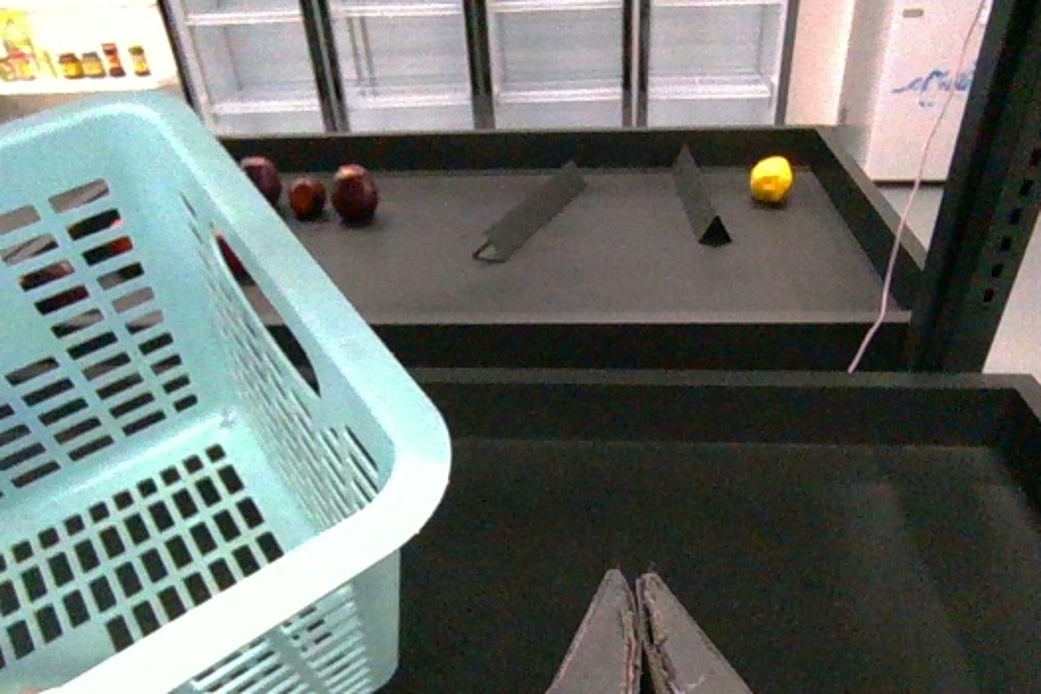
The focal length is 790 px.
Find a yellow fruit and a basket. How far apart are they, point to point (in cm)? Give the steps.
Yellow fruit: pixel (775, 178), depth ≈ 127.5 cm
Basket: pixel (332, 337), depth ≈ 25.6 cm
Gap across the image ≈ 55.7 cm
Depth gap = 127.5 - 25.6 = 101.9 cm
Straight-line distance = sqrt(gap across the image^2 + depth gap^2) = sqrt(55.7^2 + 101.9^2) = 116.1 cm
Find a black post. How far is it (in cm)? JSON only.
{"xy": [1002, 161], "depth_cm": 66.2}
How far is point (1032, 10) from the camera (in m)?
0.61
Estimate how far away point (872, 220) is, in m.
1.12
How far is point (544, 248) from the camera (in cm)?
116.4
